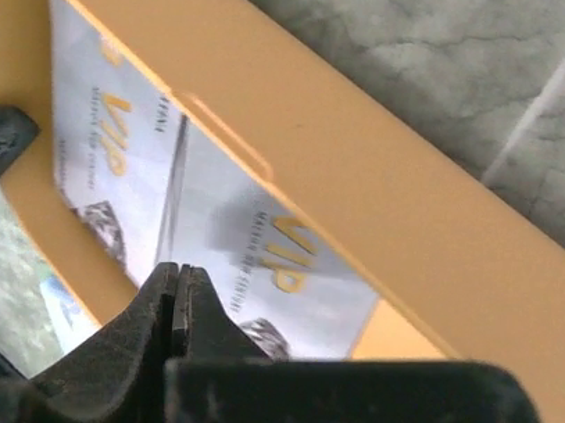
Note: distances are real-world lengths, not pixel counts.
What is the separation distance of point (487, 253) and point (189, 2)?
8.1cm

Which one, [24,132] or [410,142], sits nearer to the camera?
[410,142]

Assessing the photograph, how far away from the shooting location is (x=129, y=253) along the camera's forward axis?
18.8cm

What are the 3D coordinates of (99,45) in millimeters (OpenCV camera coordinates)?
(-47, -43, 150)

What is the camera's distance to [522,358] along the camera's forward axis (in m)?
0.099

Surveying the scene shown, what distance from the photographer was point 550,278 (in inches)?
4.42

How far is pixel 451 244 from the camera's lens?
0.108 m

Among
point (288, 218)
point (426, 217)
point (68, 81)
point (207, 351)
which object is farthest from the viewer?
point (68, 81)

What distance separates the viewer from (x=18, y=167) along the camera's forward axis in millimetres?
192

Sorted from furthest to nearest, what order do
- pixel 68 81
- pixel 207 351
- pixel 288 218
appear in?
1. pixel 68 81
2. pixel 288 218
3. pixel 207 351

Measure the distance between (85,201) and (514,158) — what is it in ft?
0.421

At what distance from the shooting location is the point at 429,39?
12.2 centimetres

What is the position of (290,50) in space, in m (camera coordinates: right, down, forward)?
(0.002, -0.035, 0.131)

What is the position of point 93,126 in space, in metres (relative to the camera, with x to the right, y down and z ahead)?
(-0.055, -0.025, 0.169)

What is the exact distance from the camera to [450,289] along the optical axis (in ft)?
0.333

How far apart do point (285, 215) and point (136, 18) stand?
55 millimetres

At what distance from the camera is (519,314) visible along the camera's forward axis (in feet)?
0.341

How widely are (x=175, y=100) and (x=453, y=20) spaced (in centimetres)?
5.5

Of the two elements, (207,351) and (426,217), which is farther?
(426,217)

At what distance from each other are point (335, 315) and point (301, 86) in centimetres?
5.9

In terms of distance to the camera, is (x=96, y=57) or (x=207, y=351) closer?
(x=207, y=351)

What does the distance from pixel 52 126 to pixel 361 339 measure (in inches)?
4.56

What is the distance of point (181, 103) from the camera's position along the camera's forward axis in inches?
4.28
